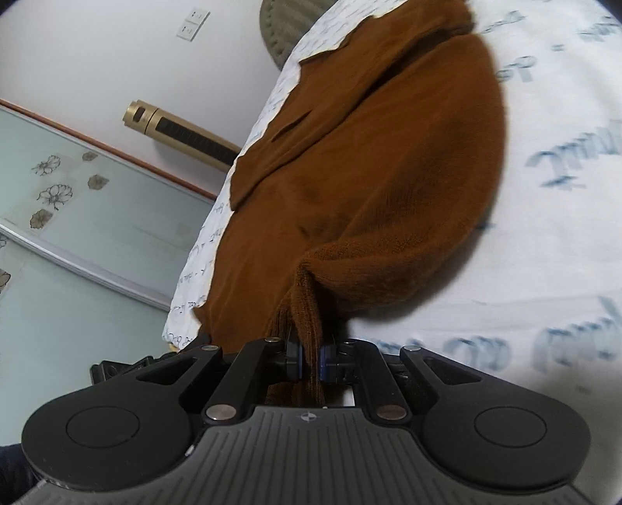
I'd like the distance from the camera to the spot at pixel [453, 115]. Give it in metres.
~0.121 metres

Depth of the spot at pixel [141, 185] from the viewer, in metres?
~1.167 metres

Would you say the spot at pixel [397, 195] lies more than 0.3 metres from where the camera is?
no

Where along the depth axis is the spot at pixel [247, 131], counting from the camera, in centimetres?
~129.7 centimetres

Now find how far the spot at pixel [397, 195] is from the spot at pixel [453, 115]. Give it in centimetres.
~5.8 centimetres

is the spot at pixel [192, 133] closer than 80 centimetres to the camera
no

